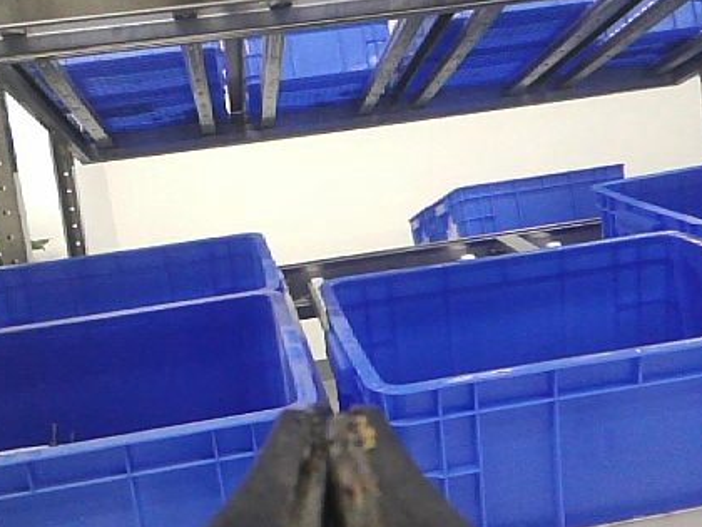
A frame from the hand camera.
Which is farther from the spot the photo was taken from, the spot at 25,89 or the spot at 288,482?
the spot at 25,89
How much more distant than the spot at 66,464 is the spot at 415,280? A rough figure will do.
approximately 35 cm
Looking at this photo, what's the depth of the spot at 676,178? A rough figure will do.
approximately 131 cm
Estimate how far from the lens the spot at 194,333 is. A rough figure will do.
approximately 90 cm
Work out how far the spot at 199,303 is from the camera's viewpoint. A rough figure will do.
approximately 89 cm
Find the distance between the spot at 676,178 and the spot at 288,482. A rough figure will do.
approximately 132 cm
